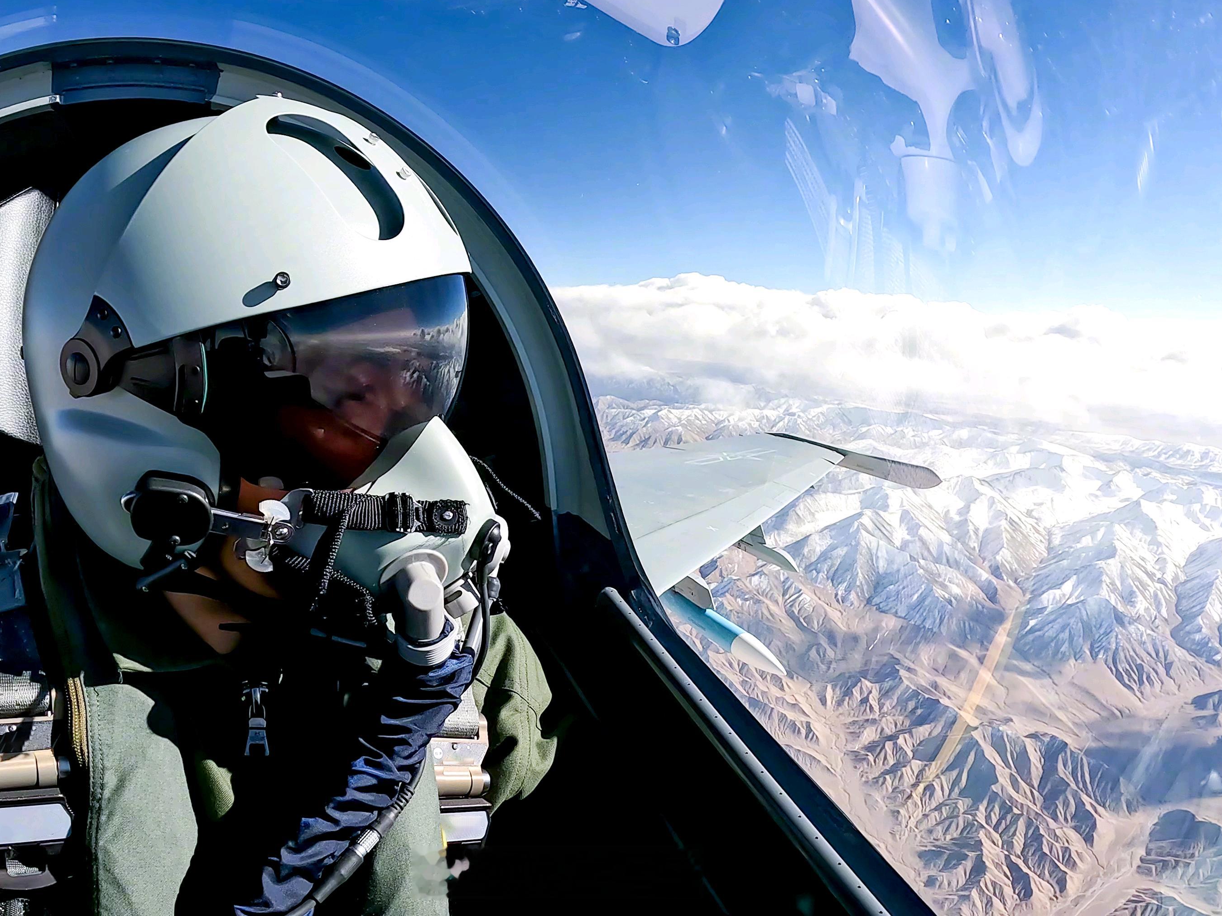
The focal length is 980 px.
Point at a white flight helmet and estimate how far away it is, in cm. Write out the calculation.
Pixel: (243, 314)
Edges: (31, 381), (462, 251)
Size in the image = sqrt((462 - 31)^2 + (381 - 251)^2) = 450 px
Physical size ≈ 27.3 cm
Depth = focal length * physical size / size in the image = 980 * 27.3 / 450 = 59.5 cm
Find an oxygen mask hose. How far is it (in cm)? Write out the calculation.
Pixel: (365, 784)
Edges: (278, 913), (455, 652)
Size in the image = sqrt((455 - 278)^2 + (913 - 652)^2) = 315 px
Physical size ≈ 19.0 cm
Depth = focal length * physical size / size in the image = 980 * 19.0 / 315 = 59.1 cm
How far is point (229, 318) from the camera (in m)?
0.569
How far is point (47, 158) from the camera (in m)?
0.867
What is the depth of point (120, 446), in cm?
58.9
